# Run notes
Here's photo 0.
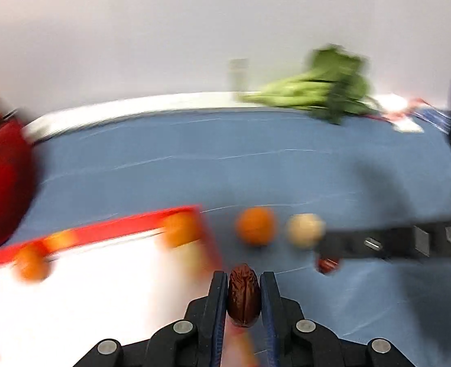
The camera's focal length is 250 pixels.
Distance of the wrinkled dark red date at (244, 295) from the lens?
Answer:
10.3 cm, roughly.
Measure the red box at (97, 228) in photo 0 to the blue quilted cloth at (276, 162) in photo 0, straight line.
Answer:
Roughly 20.2 cm.
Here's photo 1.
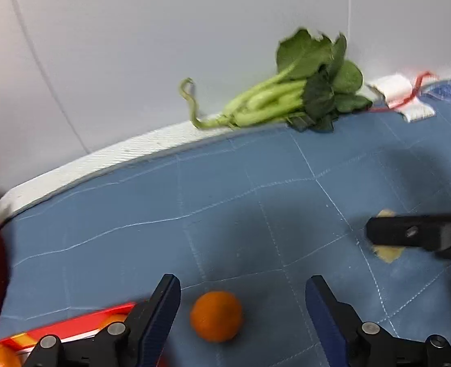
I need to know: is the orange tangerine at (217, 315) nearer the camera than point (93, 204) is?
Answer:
Yes
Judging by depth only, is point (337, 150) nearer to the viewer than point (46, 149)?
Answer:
Yes
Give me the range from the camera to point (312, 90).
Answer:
It's 25.1 cm away.
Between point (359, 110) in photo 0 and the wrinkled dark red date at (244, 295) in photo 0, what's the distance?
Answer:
Best guess: 35.6 cm.
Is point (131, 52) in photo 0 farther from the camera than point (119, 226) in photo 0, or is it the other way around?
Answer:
Point (131, 52) in photo 0 is more distant.
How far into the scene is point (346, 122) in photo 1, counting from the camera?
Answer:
Approximately 27.4 cm.
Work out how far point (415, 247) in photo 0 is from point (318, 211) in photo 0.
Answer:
Best guess: 15.3 cm.
